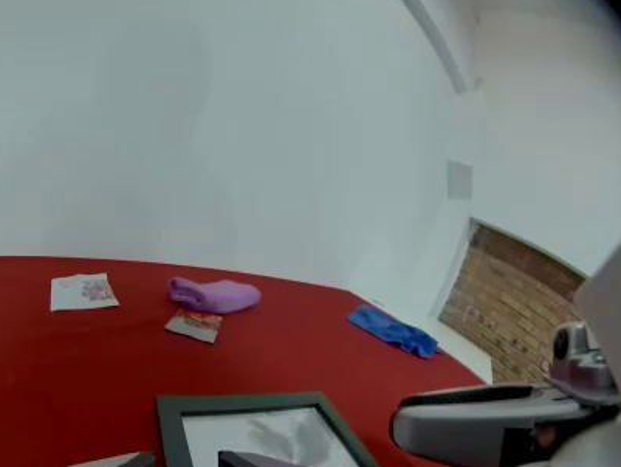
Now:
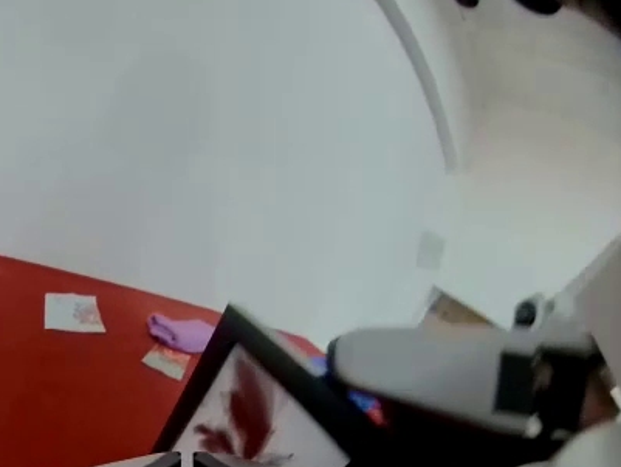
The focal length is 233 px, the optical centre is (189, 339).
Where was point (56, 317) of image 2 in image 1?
[63, 299]
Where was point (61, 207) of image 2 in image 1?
[55, 193]
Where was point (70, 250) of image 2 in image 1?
[74, 236]
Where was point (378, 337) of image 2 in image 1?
moved
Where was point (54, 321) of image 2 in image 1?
[61, 303]
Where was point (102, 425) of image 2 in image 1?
[119, 404]
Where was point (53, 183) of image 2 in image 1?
[42, 171]
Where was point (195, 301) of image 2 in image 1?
[221, 267]
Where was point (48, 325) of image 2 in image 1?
[55, 307]
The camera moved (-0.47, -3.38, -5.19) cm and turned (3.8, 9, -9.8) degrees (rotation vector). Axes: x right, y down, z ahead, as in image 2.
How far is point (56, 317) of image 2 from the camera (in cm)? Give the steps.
Match in image 1: (63, 299)
Lens distortion: too large to triangulate
Estimated depth ≈ 31.2 cm
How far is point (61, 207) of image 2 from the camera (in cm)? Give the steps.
Match in image 1: (55, 193)
Lens distortion: too large to triangulate
Estimated depth ≈ 40.0 cm
